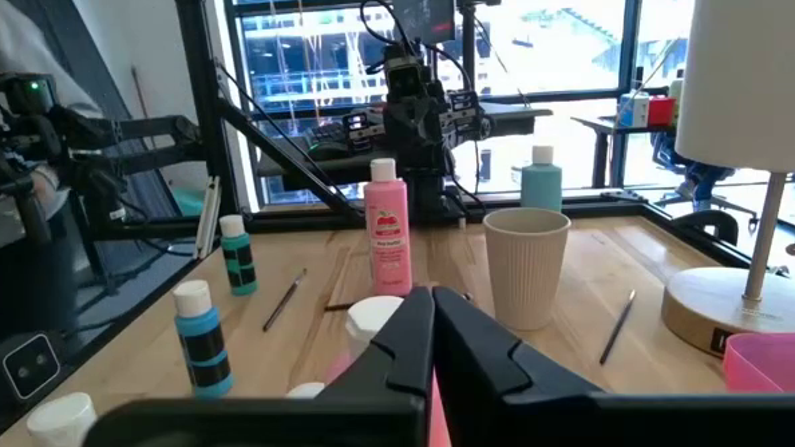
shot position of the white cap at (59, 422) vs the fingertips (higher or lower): Lower.
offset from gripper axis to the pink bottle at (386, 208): 2.4 cm left, then 9.3 cm down.
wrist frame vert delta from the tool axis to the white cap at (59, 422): 10.9 cm down.
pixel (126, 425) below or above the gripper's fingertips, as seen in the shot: Below.
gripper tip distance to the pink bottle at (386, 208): 37.7 cm.
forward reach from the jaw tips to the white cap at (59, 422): 6.9 cm.
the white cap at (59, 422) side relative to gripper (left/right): Left.
